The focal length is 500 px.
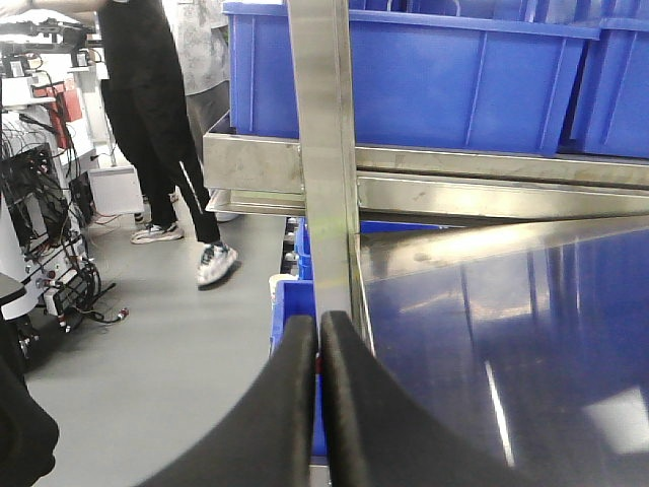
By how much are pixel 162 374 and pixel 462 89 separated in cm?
153.5

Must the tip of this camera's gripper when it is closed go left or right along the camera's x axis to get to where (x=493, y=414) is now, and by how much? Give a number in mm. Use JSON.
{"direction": "right", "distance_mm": 120}

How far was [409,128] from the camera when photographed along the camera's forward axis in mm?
669

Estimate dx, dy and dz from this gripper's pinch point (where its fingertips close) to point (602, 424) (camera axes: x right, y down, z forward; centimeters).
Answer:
(18.2, 9.6, 20.0)

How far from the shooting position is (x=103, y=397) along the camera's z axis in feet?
5.59

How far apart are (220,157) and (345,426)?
0.60 metres

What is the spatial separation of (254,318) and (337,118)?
163.9 cm

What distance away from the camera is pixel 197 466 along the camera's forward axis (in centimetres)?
6.3

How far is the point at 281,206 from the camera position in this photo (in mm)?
674

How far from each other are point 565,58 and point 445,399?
47.7cm

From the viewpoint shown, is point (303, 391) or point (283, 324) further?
point (283, 324)

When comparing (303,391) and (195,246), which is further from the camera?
(195,246)

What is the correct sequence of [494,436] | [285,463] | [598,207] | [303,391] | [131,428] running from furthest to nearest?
[131,428] → [598,207] → [494,436] → [303,391] → [285,463]

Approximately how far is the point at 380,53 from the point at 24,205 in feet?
6.21

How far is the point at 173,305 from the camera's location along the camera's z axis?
2.26 meters

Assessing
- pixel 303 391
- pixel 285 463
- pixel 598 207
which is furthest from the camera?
pixel 598 207

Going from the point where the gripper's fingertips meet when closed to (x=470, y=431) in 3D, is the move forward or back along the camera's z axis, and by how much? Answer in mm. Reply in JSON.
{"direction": "forward", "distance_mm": 208}

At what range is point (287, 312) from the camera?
112.8cm

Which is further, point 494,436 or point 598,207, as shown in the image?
point 598,207

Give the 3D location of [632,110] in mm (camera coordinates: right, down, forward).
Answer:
(412, -149, 656)

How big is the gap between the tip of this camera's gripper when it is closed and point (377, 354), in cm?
30.3

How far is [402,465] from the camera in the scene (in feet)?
0.21

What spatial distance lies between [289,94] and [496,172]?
0.942ft

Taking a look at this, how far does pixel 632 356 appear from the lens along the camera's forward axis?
1.233 feet

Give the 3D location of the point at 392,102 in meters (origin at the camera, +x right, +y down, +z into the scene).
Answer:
(0.103, -0.159, 0.658)

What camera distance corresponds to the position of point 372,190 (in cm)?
62.5

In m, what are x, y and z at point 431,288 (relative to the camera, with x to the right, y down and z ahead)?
(0.116, 0.064, 0.498)
